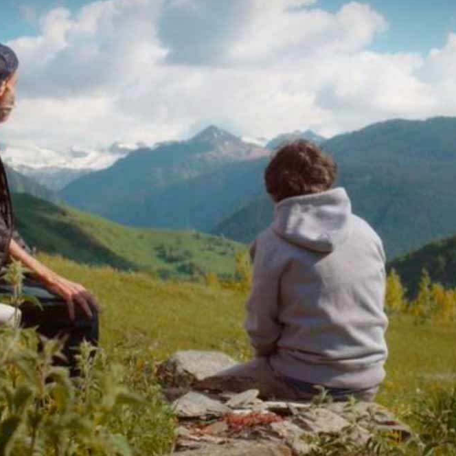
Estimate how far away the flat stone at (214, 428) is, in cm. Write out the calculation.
Endpoints: (199, 429), (228, 426)
True span ≈ 17.1 cm
Span in the image = √((228 - 199)² + (429 - 426)²) = 29 px
Focal length ≈ 870 px
Depth = focal length × true span / span in the image = 870 × 17.1 / 29 = 513.0 cm
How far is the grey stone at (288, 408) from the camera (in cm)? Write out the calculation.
Endpoints: (260, 405), (310, 407)
True span ≈ 32.2 cm
Span in the image = √((310 - 260)² + (407 - 405)²) = 50 px
Depth = focal length × true span / span in the image = 870 × 32.2 / 50 = 560.3 cm
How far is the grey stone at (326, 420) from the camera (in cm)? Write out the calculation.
Endpoints: (298, 420), (348, 420)
True span ≈ 29.3 cm
Span in the image = 348 - 298 = 50 px
Depth = focal length × true span / span in the image = 870 × 29.3 / 50 = 509.8 cm
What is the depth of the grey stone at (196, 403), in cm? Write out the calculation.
Endpoints: (171, 406), (229, 408)
True span ≈ 37.0 cm
Span in the image = √((229 - 171)² + (408 - 406)²) = 58 px
Depth = focal length × true span / span in the image = 870 × 37.0 / 58 = 555.0 cm
